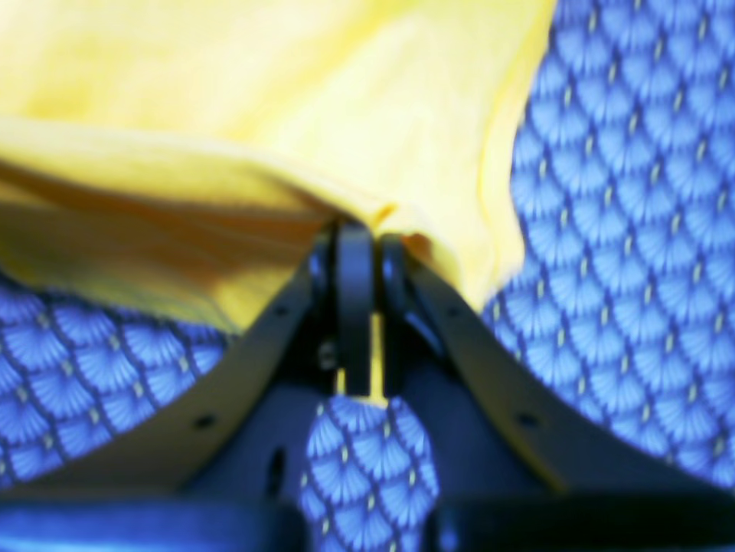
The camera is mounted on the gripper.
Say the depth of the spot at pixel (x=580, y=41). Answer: approximately 22.2 cm
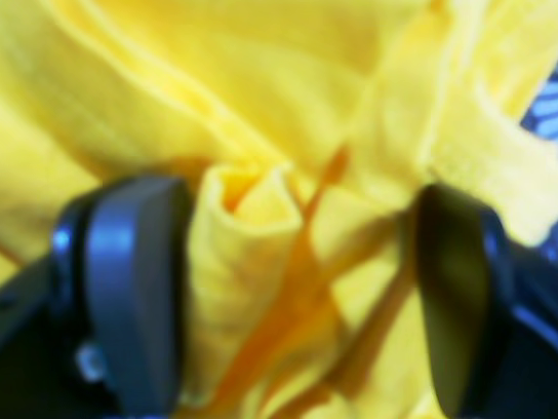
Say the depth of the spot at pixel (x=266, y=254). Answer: approximately 9.2 cm
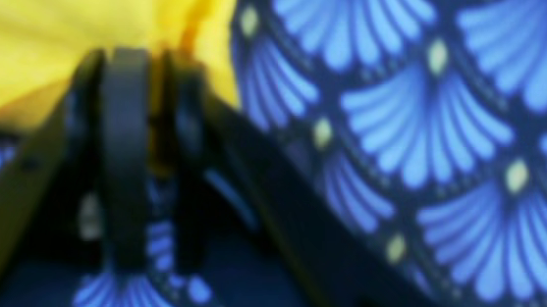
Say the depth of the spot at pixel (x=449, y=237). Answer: approximately 12.1 cm
